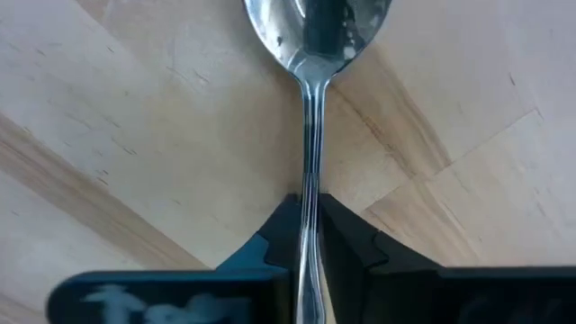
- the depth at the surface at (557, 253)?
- 5.5 inches
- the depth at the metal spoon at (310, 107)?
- 3.6 inches
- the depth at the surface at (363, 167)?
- 4.3 inches
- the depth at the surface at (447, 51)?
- 3.7 inches
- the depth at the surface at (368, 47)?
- 3.6 inches
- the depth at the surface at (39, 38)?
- 3.3 inches
